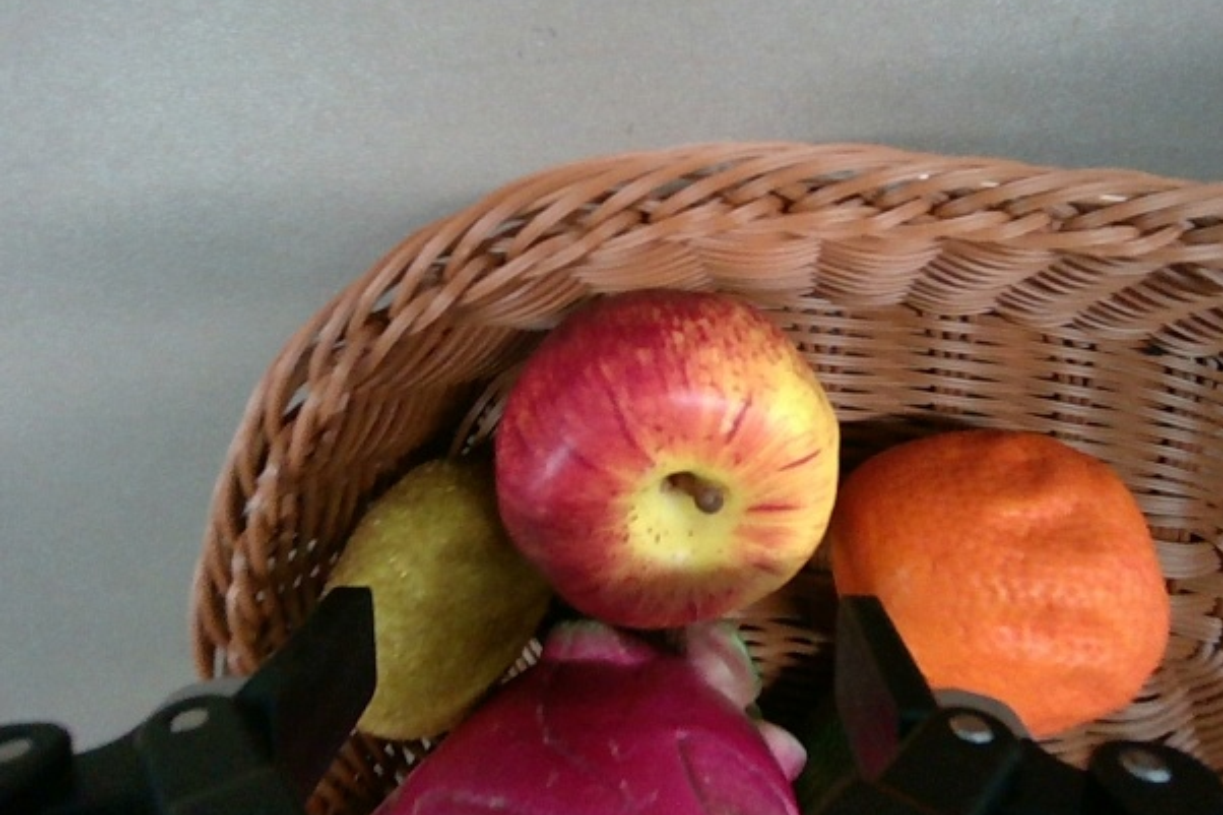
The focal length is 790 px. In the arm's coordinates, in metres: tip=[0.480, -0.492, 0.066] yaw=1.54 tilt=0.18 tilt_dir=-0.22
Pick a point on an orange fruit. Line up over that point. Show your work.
Orange fruit: at (1006, 578)
Spot straight below the gripper: (607, 636)
Gap right in the picture ≈ 0.083 m
Gap up in the picture ≈ 0.012 m
Picture right, in the arm's axes = (cos(yaw), sin(yaw)) = (cos(1.54), sin(1.54)) = (0.031, 1.000)
Picture up, in the arm's axes = (-sin(yaw), cos(yaw)) = (-1.000, 0.031)
Move = gap right * picture right + gap up * picture up = 0.083 * (0.031, 1.000) + 0.012 * (-1.000, 0.031) = (-0.009, 0.083) m
Target = tip + move = (0.480, -0.492) + (-0.009, 0.083) = (0.471, -0.409) m
Length of the move = sqrt((-0.009)^2 + 0.083^2) = 0.083 m
Lined up to begin with (within 0.02 m)? 0.083 >= 0.02, so no
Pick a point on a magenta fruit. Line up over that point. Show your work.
Magenta fruit: at (600, 753)
Spot straight below the gripper: (607, 636)
Gap right in the picture ≈ -0.002 m
Gap up in the picture ≈ -0.022 m
Picture right, in the arm's axes = (cos(yaw), sin(yaw)) = (cos(1.54), sin(1.54)) = (0.031, 1.000)
Picture up, in the arm's axes = (-sin(yaw), cos(yaw)) = (-1.000, 0.031)
Move = gap right * picture right + gap up * picture up = -0.002 * (0.031, 1.000) + (-0.022) * (-1.000, 0.031) = (0.022, -0.003) m
Target = tip + move = (0.480, -0.492) + (0.022, -0.003) = (0.502, -0.495) m
Length of the move = sqrt(0.022^2 + (-0.003)^2) = 0.022 m
Lined up to begin with (within 0.02 m)? 0.022 >= 0.02, so no
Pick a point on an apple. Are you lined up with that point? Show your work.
Apple: at (667, 458)
Spot straight below the gripper: (607, 636)
Gap right in the picture ≈ 0.013 m
Gap up in the picture ≈ 0.044 m
Picture right, in the arm's axes = (cos(yaw), sin(yaw)) = (cos(1.54), sin(1.54)) = (0.031, 1.000)
Picture up, in the arm's axes = (-sin(yaw), cos(yaw)) = (-1.000, 0.031)
Move = gap right * picture right + gap up * picture up = 0.013 * (0.031, 1.000) + 0.044 * (-1.000, 0.031) = (-0.044, 0.014) m
Target = tip + move = (0.480, -0.492) + (-0.044, 0.014) = (0.436, -0.478) m
Length of the move = sqrt((-0.044)^2 + 0.014^2) = 0.046 m
Lined up (within 0.02 m)? 0.046 >= 0.02, so no
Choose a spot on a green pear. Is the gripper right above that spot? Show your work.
Green pear: at (437, 598)
Spot straight below the gripper: (607, 636)
Gap right in the picture ≈ -0.038 m
Gap up in the picture ≈ 0.005 m
Picture right, in the arm's axes = (cos(yaw), sin(yaw)) = (cos(1.54), sin(1.54)) = (0.031, 1.000)
Picture up, in the arm's axes = (-sin(yaw), cos(yaw)) = (-1.000, 0.031)
Move = gap right * picture right + gap up * picture up = -0.038 * (0.031, 1.000) + 0.005 * (-1.000, 0.031) = (-0.006, -0.038) m
Target = tip + move = (0.480, -0.492) + (-0.006, -0.038) = (0.474, -0.530) m
Length of the move = sqrt((-0.006)^2 + (-0.038)^2) = 0.038 m
Lined up (within 0.02 m)? 0.038 >= 0.02, so no
